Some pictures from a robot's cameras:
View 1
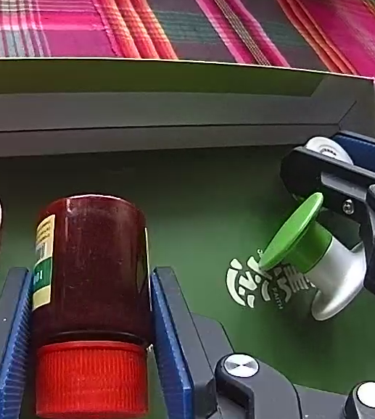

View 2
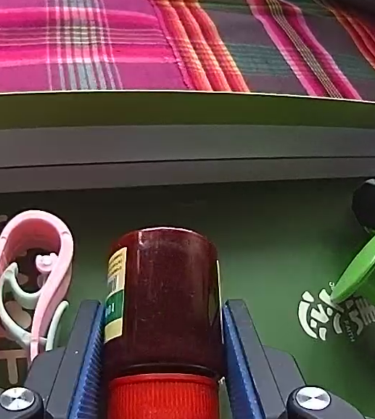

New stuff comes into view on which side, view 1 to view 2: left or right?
left
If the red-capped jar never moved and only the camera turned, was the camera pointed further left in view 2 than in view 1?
yes
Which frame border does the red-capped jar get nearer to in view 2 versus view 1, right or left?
right
